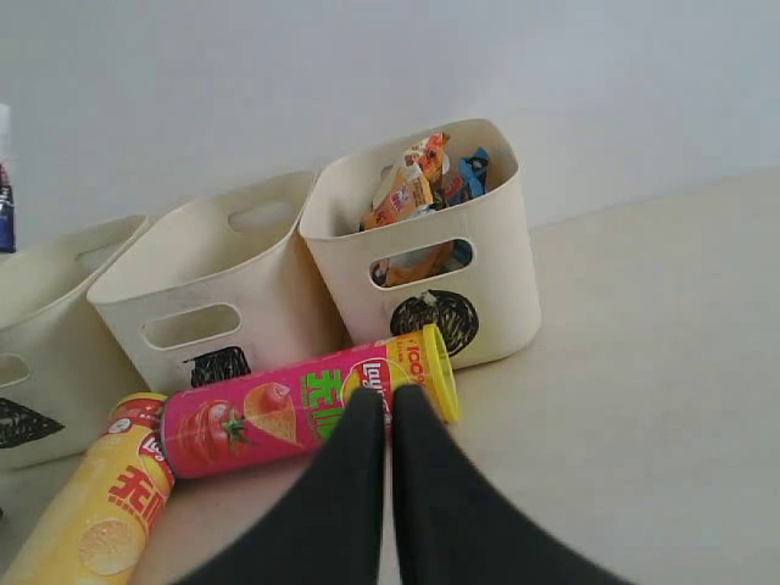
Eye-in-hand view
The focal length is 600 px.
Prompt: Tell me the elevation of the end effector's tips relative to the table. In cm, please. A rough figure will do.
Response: The drop is 22 cm.

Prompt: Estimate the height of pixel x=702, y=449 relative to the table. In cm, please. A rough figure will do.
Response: It's 0 cm up.

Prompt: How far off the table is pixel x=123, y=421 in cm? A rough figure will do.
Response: Its height is 7 cm.

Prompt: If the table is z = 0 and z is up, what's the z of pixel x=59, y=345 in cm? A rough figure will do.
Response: It's 11 cm up.

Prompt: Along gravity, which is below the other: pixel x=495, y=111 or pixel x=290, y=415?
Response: It's pixel x=290, y=415.

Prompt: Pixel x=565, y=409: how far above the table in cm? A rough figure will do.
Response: It's 0 cm up.

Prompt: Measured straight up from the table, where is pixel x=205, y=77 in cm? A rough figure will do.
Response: Its height is 25 cm.

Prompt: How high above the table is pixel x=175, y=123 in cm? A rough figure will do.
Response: Its height is 22 cm.

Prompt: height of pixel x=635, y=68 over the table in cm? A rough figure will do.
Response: It's 14 cm up.

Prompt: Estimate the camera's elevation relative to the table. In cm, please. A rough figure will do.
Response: The camera is at 30 cm.

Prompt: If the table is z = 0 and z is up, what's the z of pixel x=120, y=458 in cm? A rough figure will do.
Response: Its height is 6 cm.

